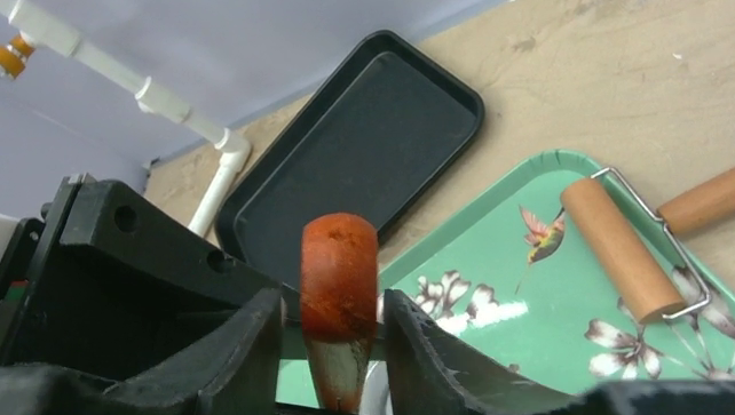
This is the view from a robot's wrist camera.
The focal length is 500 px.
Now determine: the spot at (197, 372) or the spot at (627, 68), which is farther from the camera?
the spot at (627, 68)

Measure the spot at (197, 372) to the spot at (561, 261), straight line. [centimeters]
36.0 centimetres

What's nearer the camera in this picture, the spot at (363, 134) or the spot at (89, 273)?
the spot at (89, 273)

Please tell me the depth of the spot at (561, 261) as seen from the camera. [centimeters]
39.2 centimetres

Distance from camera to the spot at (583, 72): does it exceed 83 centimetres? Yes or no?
no

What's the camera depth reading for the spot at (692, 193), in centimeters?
33.2 centimetres

